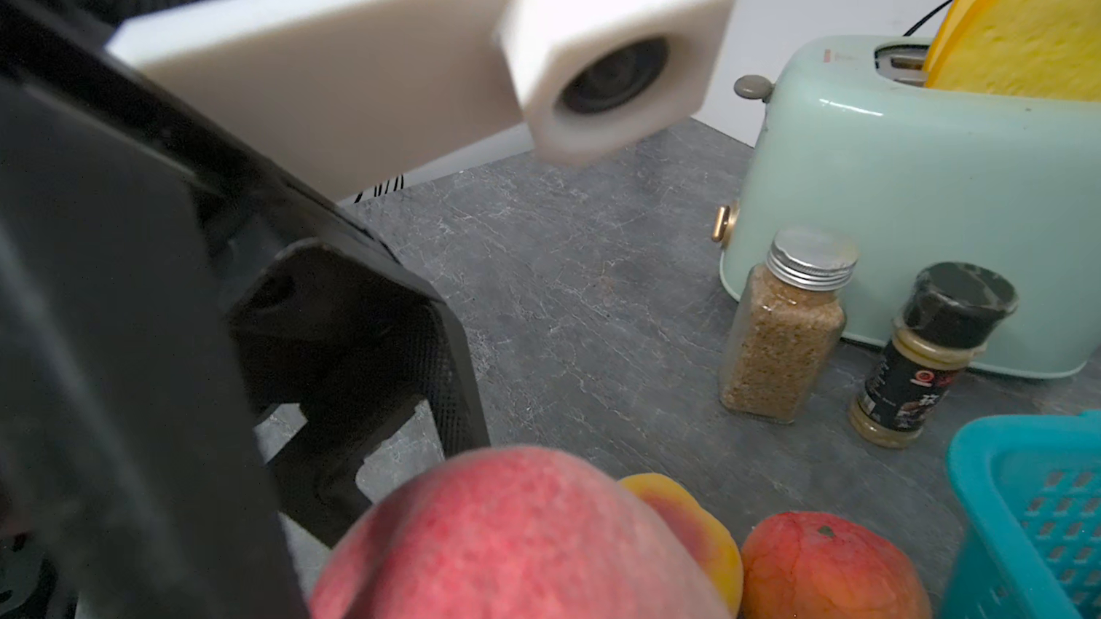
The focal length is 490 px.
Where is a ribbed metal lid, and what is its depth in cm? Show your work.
Location: (813, 256)
Edge pixels: (803, 288), (820, 229)
Size in pixels = √((820 - 803)² + (288 - 229)²) = 61 px
Real size ≈ 3.5 cm
Depth = focal length · real size / size in pixels = 490 · 3.5 / 61 = 28.1 cm
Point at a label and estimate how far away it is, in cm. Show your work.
Location: (906, 387)
Edge pixels: (884, 426), (920, 364)
Size in pixels = √((920 - 884)² + (426 - 364)²) = 72 px
Real size ≈ 4.2 cm
Depth = focal length · real size / size in pixels = 490 · 4.2 / 72 = 28.6 cm
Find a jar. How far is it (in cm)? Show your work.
Location: (789, 320)
Edge pixels: (759, 416), (818, 229)
Size in pixels = √((818 - 759)² + (416 - 229)²) = 196 px
Real size ≈ 11.5 cm
Depth = focal length · real size / size in pixels = 490 · 11.5 / 196 = 28.8 cm
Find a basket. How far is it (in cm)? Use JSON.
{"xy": [1080, 469], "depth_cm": 19.2}
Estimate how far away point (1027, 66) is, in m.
0.249
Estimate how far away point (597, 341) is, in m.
0.394
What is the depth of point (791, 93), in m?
0.303
